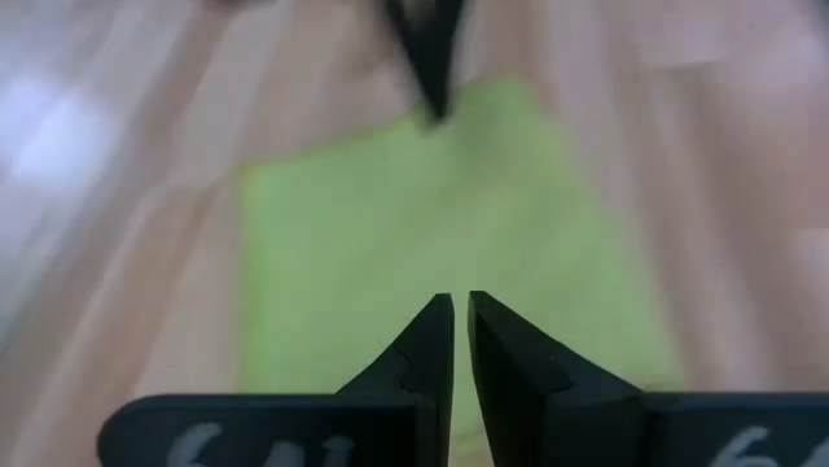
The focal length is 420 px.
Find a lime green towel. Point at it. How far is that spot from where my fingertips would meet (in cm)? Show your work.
Where the fingertips would meet: pixel (457, 311), depth ≈ 11.0 cm
Lime green towel: pixel (416, 212), depth ≈ 19.3 cm
Ahead = object depth − fingertip depth = 19.3 − 11.0 = 8.3 cm
Right of the fingertips ≈ -1.1 cm
Down from the fingertips ≈ -3.1 cm
Straight-line distance = √(ahead² + right² + down²) = √(8.3² + (-1.1)² + (-3.1)²) = 8.9 cm
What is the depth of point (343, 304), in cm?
17.5
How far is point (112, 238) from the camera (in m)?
0.218
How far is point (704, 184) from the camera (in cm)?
18.0
